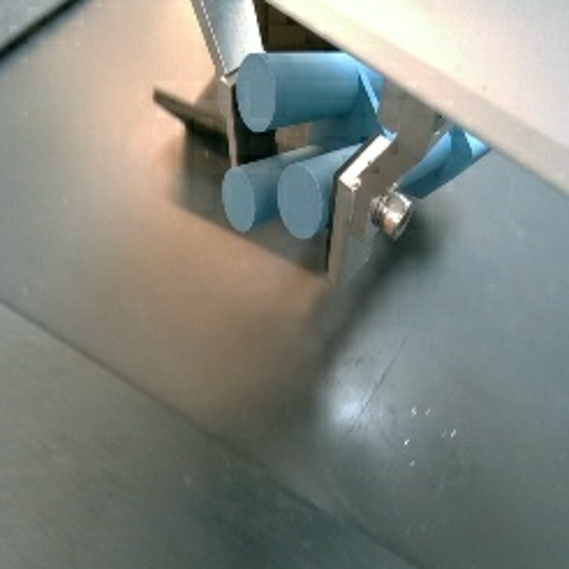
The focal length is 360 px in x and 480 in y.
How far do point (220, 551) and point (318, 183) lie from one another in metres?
0.095

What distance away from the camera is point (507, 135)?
65 millimetres

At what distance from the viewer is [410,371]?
18.9 centimetres

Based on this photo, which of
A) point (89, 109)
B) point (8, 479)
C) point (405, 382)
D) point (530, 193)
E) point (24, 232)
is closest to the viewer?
point (8, 479)

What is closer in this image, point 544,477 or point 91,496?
point 91,496

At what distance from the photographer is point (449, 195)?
0.804 ft

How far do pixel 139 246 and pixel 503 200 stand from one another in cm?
23.9

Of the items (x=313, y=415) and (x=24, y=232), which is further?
(x=24, y=232)

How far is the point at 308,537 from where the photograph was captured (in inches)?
5.30

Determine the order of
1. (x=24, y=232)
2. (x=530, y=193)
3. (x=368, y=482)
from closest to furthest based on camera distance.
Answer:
(x=368, y=482) → (x=24, y=232) → (x=530, y=193)

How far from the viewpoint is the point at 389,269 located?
0.217 metres

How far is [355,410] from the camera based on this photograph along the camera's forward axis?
7.04 inches

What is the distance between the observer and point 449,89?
6.9 centimetres

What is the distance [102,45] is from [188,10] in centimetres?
8.3

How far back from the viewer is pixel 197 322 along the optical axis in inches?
7.75

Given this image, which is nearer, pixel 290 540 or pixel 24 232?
pixel 290 540

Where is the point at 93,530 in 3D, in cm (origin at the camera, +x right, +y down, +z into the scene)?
(-5.8, 5.6, 10.8)

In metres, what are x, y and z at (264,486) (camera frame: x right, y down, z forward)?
(-0.008, 0.062, 0.147)

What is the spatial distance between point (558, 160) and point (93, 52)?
0.348m

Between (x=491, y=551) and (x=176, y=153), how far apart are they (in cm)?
24.7

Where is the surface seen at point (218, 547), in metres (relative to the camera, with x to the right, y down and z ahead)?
(-0.022, 0.065, 0.118)

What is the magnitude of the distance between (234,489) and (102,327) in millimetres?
104

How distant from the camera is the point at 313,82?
5.10 inches
